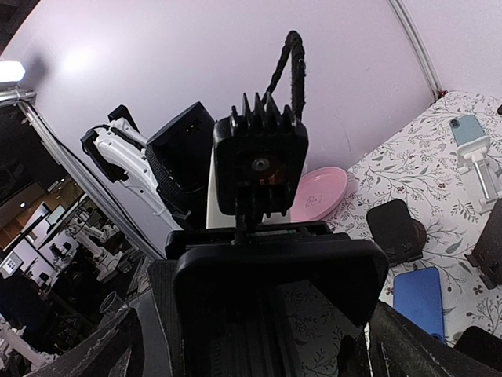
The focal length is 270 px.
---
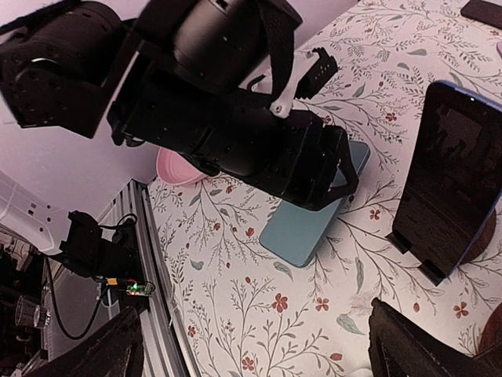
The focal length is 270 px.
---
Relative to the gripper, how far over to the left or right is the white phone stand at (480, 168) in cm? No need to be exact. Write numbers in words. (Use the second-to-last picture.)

thirty-six centimetres to the right

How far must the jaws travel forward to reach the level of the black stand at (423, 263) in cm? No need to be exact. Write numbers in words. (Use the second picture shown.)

eight centimetres

